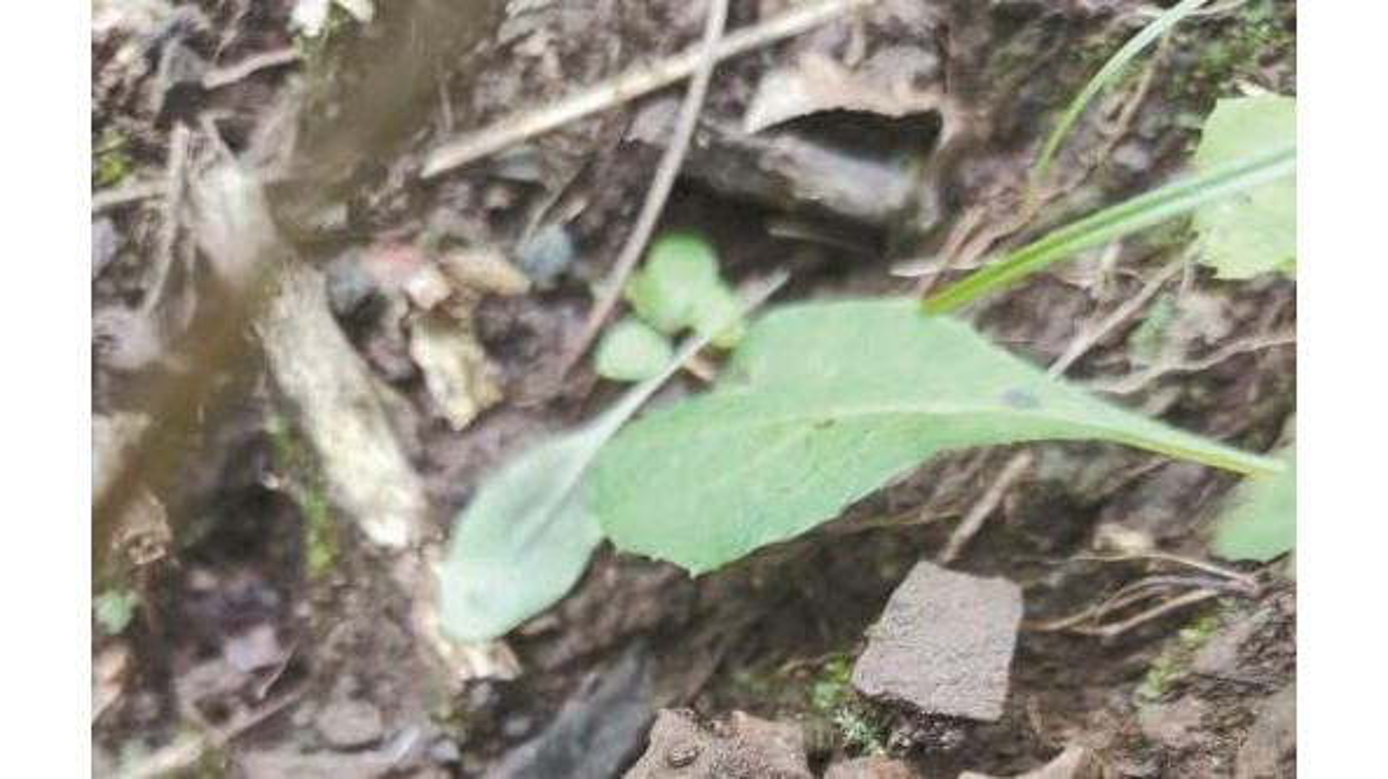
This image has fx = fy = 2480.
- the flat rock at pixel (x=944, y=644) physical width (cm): 1.9
